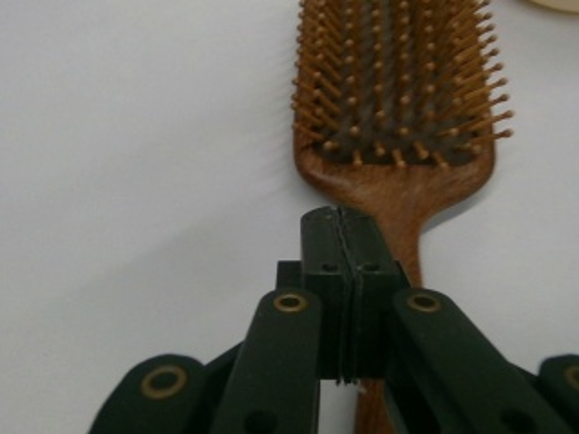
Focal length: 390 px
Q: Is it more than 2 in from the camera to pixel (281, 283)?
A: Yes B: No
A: A: Yes
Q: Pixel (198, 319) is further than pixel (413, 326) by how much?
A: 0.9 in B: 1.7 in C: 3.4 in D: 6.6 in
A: C: 3.4 in
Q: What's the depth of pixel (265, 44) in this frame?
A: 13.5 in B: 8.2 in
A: B: 8.2 in
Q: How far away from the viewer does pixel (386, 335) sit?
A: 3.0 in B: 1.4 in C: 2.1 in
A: A: 3.0 in
